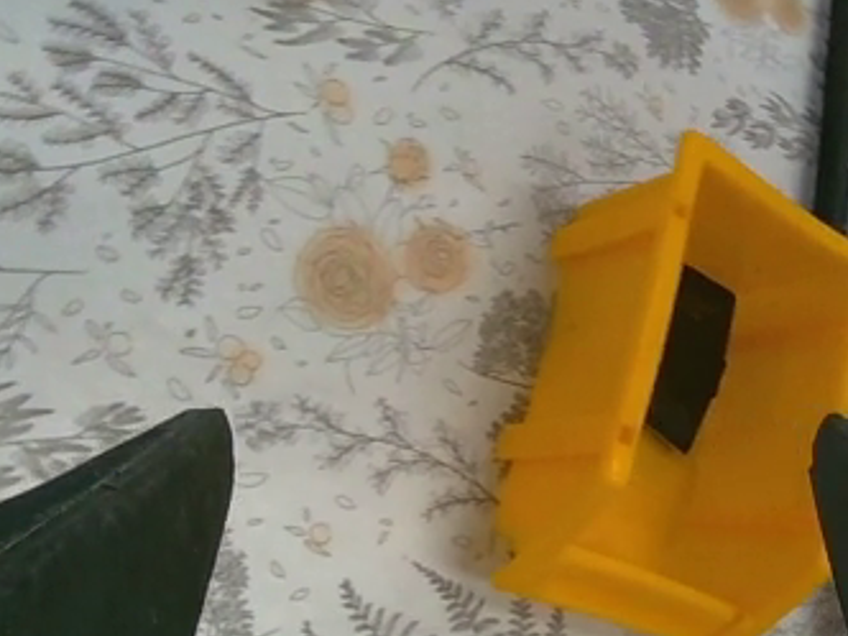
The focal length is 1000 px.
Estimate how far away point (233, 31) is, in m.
0.360
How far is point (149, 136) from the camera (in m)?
0.337
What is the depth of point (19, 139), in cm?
31.2
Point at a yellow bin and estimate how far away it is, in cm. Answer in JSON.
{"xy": [690, 547], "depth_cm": 43.9}
